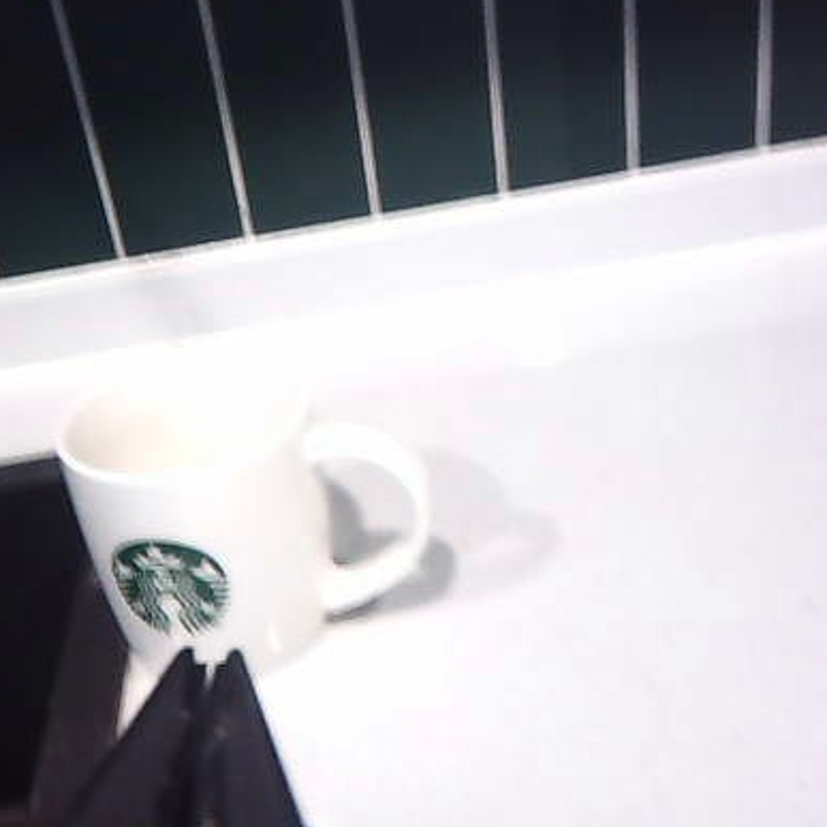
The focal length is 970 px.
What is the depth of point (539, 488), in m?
0.406
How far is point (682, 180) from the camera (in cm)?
56.9
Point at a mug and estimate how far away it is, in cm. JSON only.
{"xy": [206, 518], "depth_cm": 29.9}
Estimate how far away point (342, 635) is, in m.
0.347
